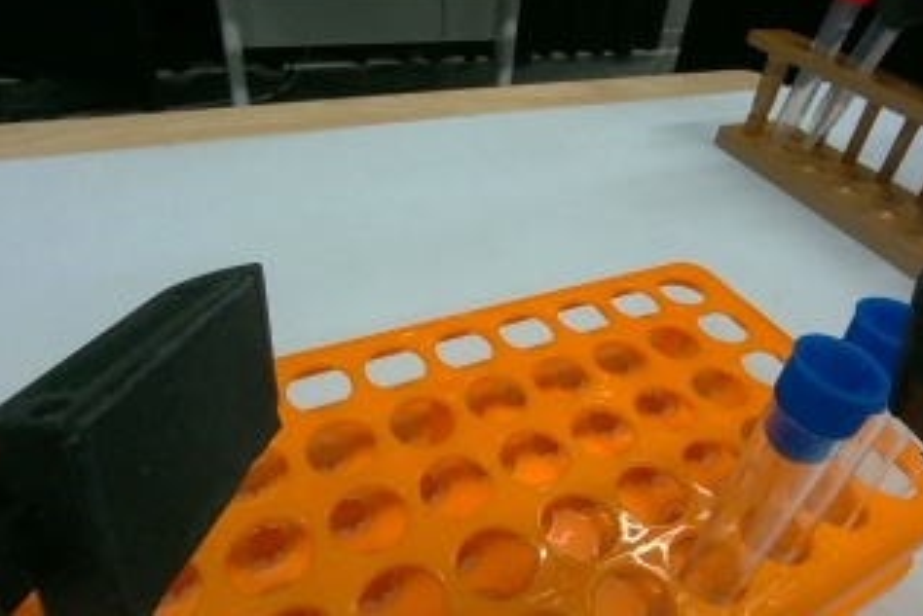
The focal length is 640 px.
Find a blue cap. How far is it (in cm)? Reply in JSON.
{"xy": [830, 392], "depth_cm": 10.3}
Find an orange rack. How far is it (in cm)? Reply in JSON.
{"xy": [489, 468], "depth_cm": 16.4}
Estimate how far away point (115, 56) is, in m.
1.50
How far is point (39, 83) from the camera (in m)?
1.67
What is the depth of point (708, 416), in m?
0.19
